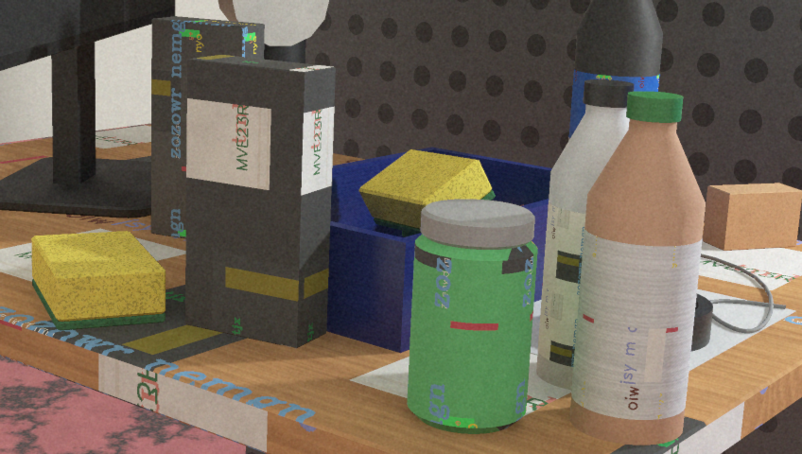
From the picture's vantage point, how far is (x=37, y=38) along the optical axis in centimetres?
113.7

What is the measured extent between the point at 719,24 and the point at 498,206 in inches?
30.15

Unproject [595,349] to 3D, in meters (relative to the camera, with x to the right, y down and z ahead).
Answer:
(0.108, 0.068, 0.755)

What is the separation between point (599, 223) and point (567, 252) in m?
0.081

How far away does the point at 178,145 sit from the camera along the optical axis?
1.143m

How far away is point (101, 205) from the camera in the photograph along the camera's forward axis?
1223 mm

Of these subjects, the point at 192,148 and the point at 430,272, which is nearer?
the point at 430,272

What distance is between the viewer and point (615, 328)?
745 millimetres

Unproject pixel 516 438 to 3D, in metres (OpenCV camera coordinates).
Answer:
(0.065, 0.118, 0.758)

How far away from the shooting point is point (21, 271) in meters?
1.038

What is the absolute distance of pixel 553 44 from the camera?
62.17 inches

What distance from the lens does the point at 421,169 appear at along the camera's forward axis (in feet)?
3.484

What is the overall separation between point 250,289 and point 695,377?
29.6cm

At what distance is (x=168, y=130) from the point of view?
45.03 inches

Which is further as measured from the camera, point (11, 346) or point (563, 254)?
point (11, 346)

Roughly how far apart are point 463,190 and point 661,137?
308mm

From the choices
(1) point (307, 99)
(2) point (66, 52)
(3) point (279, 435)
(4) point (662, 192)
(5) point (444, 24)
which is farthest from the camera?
(5) point (444, 24)

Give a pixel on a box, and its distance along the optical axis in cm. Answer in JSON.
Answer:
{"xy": [752, 216], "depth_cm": 120.8}
